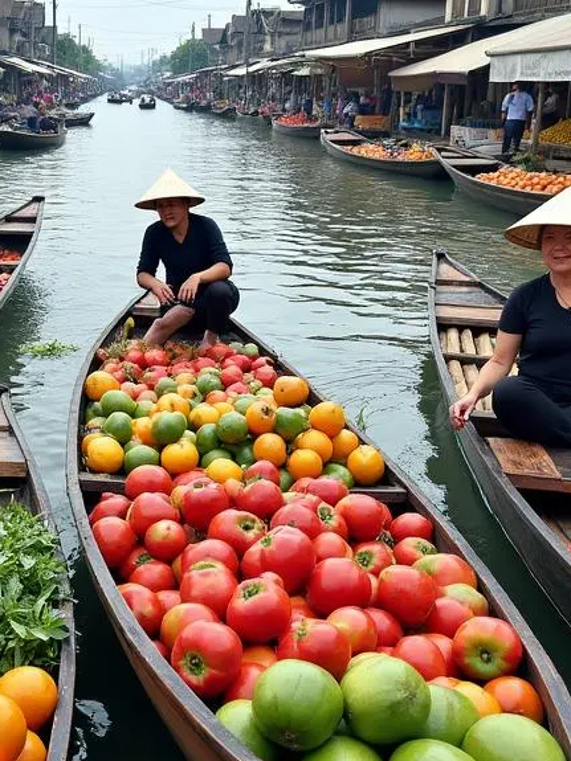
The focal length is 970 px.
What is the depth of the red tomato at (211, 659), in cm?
253.5
